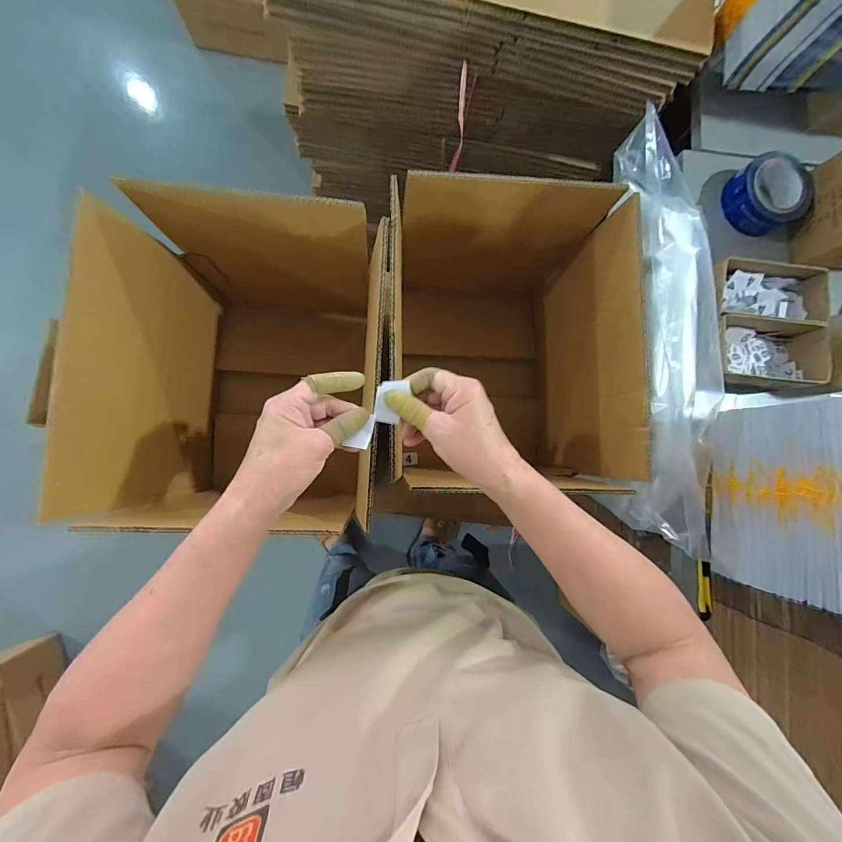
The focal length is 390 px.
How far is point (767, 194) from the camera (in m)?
0.605
